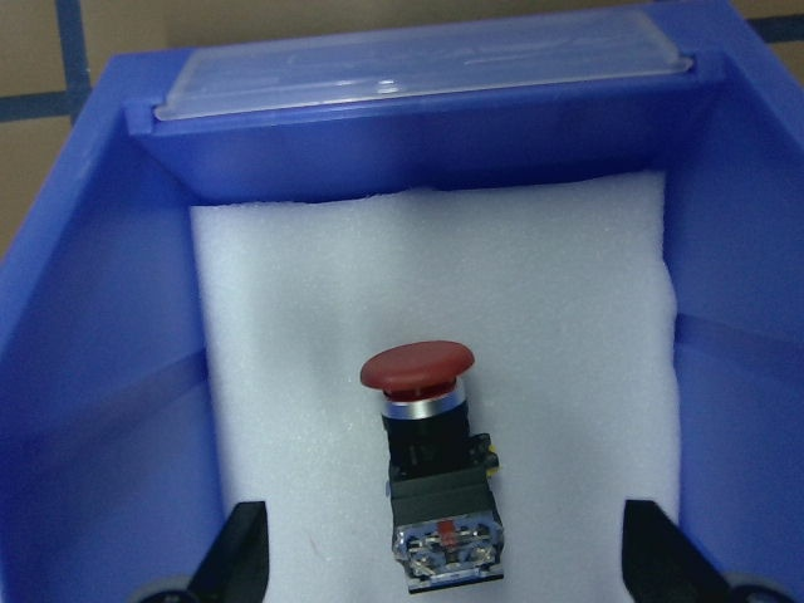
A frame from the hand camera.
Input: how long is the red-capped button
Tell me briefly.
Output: Physically, the red-capped button is about 3.7 centimeters in length.
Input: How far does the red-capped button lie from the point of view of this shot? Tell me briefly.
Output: The range from the camera to the red-capped button is 18.2 centimeters.
